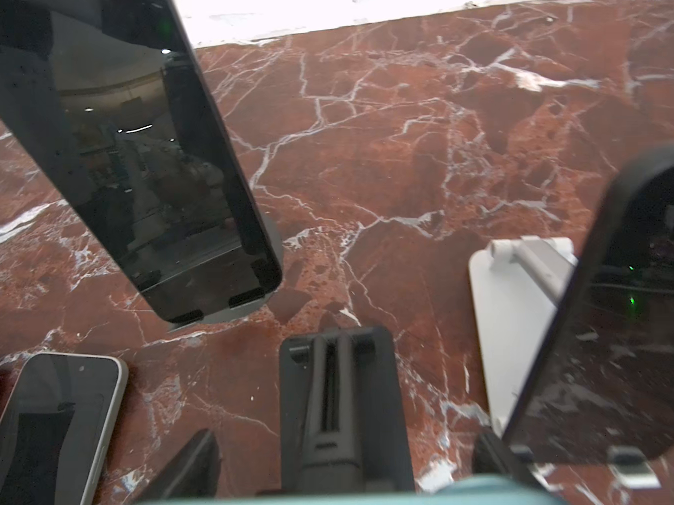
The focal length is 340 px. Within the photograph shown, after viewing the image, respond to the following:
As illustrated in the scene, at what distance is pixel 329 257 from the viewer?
239mm

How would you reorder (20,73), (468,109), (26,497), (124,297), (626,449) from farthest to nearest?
(468,109), (124,297), (26,497), (626,449), (20,73)

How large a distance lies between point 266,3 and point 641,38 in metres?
0.357

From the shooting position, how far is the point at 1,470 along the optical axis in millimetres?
200

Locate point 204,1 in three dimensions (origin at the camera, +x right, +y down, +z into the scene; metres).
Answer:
(-0.137, -0.244, 0.360)

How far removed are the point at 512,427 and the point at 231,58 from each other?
371mm

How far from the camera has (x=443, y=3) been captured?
35.4 centimetres

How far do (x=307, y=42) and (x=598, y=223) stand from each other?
332 millimetres

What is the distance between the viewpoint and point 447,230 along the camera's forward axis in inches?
9.31

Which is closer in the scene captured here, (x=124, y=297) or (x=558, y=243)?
(x=558, y=243)

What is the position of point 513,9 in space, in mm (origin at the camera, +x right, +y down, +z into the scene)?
(172, -221, 325)

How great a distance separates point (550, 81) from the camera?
0.282 meters

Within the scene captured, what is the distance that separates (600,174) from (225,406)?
0.977 ft

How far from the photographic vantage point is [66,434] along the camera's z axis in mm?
202

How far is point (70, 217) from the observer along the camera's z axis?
0.930 feet

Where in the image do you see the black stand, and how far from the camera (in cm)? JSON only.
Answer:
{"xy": [338, 386], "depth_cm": 15.4}

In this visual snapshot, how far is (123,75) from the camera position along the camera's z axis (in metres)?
0.125

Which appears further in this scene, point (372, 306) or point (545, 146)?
point (545, 146)
